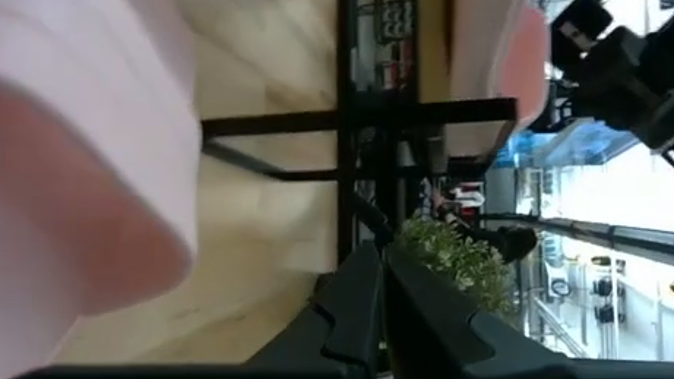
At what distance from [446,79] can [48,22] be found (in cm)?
17.5

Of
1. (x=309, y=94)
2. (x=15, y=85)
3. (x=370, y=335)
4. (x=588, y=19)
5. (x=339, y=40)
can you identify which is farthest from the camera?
(x=339, y=40)

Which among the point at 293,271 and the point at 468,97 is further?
the point at 293,271

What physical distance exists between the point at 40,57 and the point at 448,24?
0.179 meters

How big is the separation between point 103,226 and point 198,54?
17.9 centimetres

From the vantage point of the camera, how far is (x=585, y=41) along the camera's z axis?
41.3 centimetres

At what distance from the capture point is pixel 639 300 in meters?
3.873

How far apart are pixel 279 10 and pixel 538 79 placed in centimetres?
24.7

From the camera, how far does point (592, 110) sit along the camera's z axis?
0.419 meters

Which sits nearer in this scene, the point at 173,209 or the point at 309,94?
the point at 173,209

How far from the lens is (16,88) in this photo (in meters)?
0.105

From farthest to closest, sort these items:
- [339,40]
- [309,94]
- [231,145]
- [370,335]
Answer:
[339,40]
[309,94]
[231,145]
[370,335]

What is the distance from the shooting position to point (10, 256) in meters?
0.129

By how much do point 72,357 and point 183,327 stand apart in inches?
3.36

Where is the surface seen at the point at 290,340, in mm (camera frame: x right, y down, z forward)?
(-6, 20, 63)

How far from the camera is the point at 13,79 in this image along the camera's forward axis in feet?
0.341

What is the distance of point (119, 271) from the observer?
15.0 centimetres

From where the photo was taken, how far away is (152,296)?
0.161 m

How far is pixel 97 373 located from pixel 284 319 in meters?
0.422

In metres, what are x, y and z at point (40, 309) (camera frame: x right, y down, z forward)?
(-0.088, 0.035, 0.139)

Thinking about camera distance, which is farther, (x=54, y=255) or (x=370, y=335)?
(x=54, y=255)

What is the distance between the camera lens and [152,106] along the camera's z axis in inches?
5.85

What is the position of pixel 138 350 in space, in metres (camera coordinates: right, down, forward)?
(-0.098, 0.079, 0.233)
